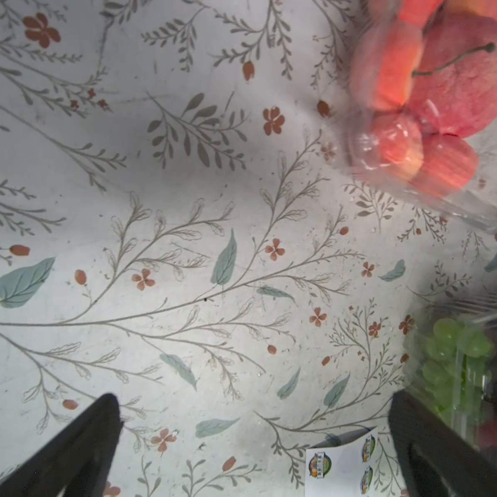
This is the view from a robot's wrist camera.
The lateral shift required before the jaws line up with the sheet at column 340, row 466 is 76 millimeters to the right.
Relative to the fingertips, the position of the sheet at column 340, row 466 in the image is lower.
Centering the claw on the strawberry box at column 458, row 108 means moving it 126 millimeters to the right and 82 millimeters up.
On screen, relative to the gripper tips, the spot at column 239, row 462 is lower.
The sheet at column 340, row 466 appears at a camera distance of 239 millimeters.
